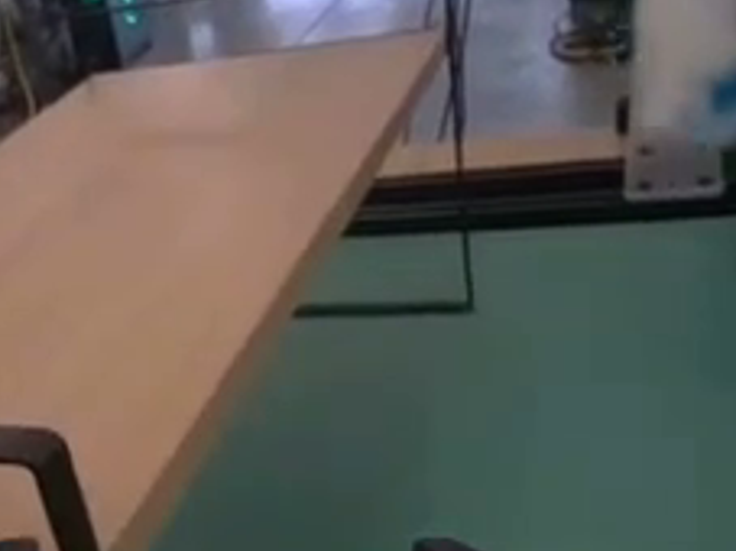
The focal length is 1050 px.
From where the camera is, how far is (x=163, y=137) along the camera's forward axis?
1.495 feet

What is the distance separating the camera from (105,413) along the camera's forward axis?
0.847 ft

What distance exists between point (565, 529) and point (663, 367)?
12.2 cm

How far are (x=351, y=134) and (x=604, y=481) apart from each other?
0.564 ft

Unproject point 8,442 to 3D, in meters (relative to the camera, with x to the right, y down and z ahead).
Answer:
(-0.065, 0.030, 0.183)

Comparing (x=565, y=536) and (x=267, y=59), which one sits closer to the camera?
(x=565, y=536)

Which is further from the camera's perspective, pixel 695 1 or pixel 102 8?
pixel 102 8

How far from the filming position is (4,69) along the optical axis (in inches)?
147.42

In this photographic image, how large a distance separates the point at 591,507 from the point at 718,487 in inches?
1.85

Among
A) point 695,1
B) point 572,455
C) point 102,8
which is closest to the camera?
point 695,1

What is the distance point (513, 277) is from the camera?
2.027ft

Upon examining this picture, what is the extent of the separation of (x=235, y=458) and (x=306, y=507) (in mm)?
56

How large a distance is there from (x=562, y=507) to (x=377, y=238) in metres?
0.290

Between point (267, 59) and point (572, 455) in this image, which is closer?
point (572, 455)

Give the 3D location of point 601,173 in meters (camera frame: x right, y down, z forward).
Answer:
(0.137, -0.059, 0.700)

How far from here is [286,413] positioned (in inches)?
20.60

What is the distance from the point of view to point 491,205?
68.4 cm

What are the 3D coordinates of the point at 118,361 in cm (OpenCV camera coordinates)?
(-6.8, 2.3, 28.0)

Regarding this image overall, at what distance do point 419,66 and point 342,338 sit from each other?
157 millimetres

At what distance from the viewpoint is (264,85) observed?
19.76 inches

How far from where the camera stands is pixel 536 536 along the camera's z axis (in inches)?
16.53

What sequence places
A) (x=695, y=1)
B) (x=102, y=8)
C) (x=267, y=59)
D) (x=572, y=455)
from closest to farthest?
(x=695, y=1) → (x=572, y=455) → (x=267, y=59) → (x=102, y=8)

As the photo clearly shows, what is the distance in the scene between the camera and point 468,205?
27.09 inches
